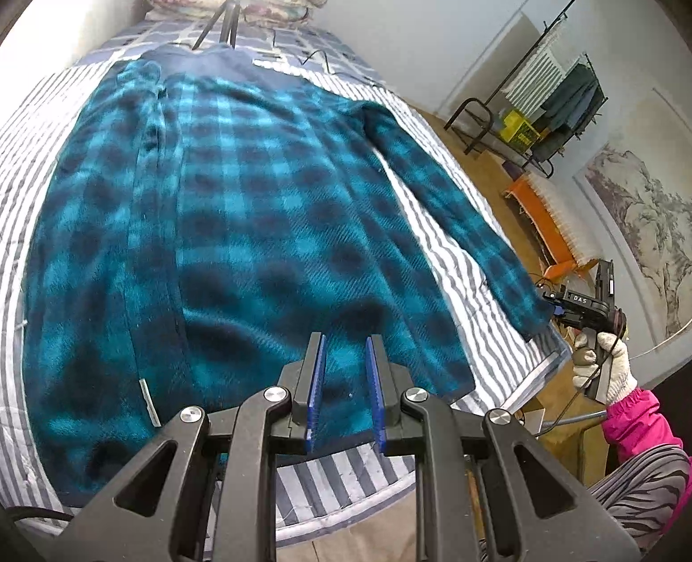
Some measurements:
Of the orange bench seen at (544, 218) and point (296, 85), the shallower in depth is point (296, 85).
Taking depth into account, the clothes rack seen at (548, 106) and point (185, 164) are 3201 millimetres apart.
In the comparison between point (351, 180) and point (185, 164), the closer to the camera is point (185, 164).
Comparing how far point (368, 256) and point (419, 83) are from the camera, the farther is point (419, 83).
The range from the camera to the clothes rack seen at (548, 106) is 1806 millimetres.
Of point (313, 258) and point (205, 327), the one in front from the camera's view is point (205, 327).
